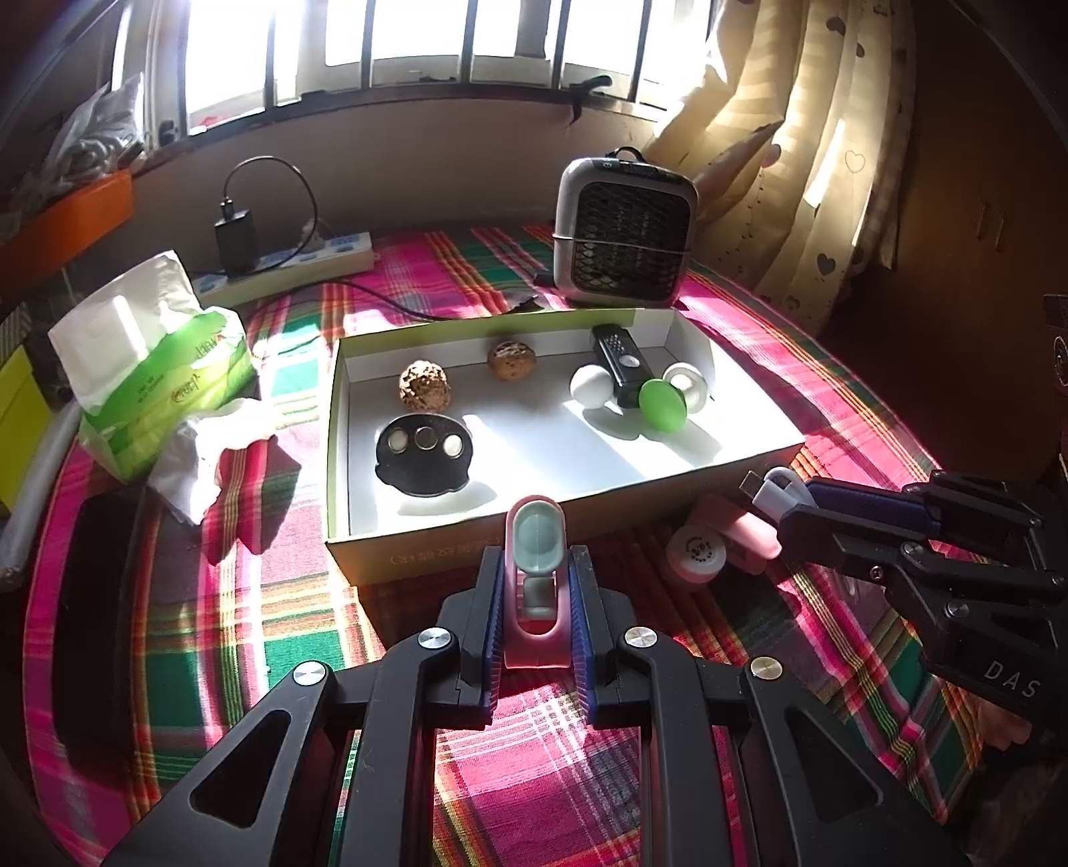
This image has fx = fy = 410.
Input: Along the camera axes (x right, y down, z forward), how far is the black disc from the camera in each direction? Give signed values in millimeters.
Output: [-51, 0, 186]
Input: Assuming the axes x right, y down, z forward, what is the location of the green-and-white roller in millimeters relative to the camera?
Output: [73, -28, 222]
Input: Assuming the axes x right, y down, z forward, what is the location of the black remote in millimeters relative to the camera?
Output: [53, -55, 244]
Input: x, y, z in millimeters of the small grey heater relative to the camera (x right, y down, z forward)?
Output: [74, -180, 291]
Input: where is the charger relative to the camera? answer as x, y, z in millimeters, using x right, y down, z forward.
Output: [-312, -221, 305]
